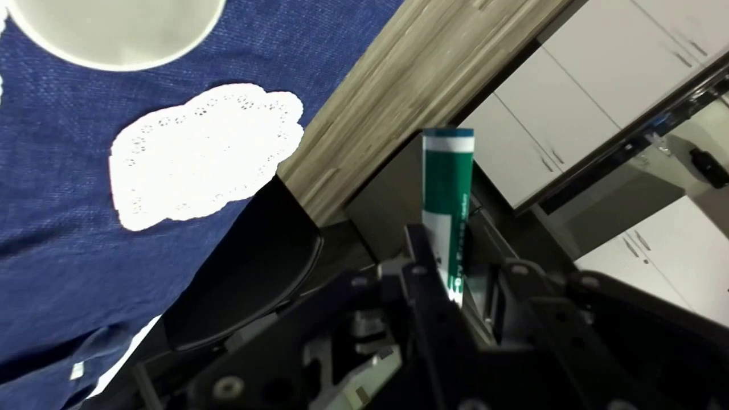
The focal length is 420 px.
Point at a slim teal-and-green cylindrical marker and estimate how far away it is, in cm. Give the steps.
Position in the image: (446, 141)
Opposite edges: (422, 216), (467, 217)
Apparent span = √((467 - 422)² + (217 - 216)²) = 45 px
Physical span ≈ 1.7 cm
Depth = focal length · physical span / apparent span = 420 · 1.7 / 45 = 15.9 cm
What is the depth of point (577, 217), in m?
3.455
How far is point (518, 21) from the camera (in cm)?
271.4
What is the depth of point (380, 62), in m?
2.246
